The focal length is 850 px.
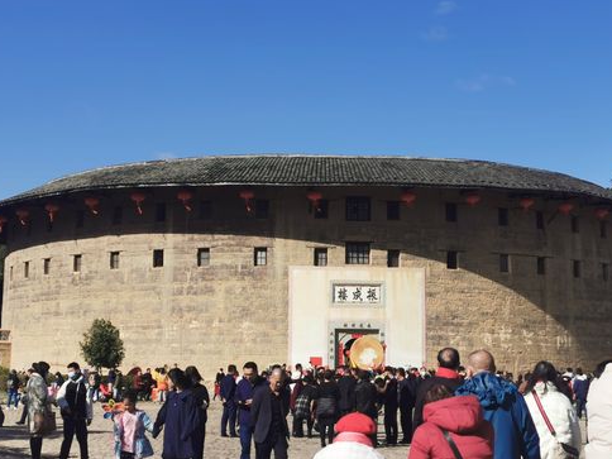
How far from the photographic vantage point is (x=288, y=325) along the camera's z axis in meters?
30.5

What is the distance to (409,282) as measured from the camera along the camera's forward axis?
31.0 metres

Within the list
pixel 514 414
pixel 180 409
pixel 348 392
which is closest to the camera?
pixel 514 414

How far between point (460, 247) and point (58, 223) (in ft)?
52.6

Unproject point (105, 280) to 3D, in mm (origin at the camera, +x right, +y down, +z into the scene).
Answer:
(-7688, 1941, 32702)

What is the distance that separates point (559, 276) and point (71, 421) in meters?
24.7

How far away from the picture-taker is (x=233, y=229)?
31550mm

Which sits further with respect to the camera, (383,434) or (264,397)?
(383,434)

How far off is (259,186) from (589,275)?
44.9 feet

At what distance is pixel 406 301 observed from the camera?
101 feet

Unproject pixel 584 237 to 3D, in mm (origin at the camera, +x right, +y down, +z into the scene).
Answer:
(11113, 305, 34041)

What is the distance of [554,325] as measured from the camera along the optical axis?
106 feet

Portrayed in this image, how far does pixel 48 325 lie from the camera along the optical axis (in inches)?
1333

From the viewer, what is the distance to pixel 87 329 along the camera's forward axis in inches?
1274

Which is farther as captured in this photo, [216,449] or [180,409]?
[216,449]

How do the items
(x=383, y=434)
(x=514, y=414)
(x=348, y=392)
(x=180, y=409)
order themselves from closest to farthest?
(x=514, y=414), (x=180, y=409), (x=348, y=392), (x=383, y=434)

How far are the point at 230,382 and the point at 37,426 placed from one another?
502 cm

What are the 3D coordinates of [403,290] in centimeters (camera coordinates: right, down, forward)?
(355, 220, 3085)

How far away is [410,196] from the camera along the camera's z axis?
30.6m

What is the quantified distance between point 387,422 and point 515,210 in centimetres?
1880

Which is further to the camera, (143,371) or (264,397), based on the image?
(143,371)

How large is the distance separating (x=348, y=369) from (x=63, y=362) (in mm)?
19956

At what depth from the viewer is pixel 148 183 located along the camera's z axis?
1215 inches
